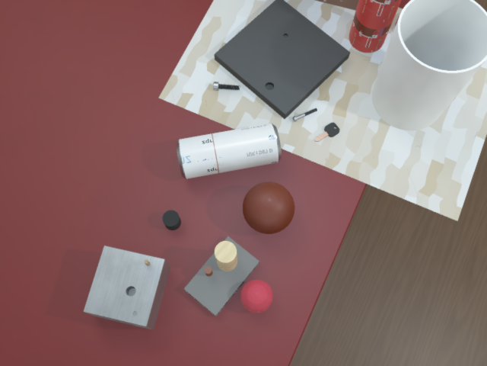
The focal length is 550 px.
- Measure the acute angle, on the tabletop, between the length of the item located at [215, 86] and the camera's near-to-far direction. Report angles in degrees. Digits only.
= 84
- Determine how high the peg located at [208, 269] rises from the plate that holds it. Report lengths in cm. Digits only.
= 1.9
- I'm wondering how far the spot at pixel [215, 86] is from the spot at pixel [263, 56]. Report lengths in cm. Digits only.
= 8.4
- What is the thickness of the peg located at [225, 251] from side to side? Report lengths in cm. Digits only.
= 2.6
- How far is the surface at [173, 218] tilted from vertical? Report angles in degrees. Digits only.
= 90
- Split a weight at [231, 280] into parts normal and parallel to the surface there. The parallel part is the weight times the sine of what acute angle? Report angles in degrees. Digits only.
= 0
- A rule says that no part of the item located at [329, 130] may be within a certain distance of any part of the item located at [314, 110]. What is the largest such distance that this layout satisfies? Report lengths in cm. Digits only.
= 2.6
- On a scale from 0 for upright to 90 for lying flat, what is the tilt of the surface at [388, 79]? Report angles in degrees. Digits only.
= 2
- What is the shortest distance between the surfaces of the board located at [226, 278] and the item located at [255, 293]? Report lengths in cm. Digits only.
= 0.6
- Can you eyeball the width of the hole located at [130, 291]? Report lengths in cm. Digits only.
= 1.2
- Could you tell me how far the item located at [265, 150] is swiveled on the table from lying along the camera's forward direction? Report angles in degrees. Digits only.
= 80
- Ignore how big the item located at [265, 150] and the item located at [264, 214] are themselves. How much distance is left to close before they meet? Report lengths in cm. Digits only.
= 2.9
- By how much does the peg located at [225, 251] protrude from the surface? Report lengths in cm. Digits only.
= 5.5
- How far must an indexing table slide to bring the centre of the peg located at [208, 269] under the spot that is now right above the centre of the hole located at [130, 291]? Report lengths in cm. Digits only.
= 9.4
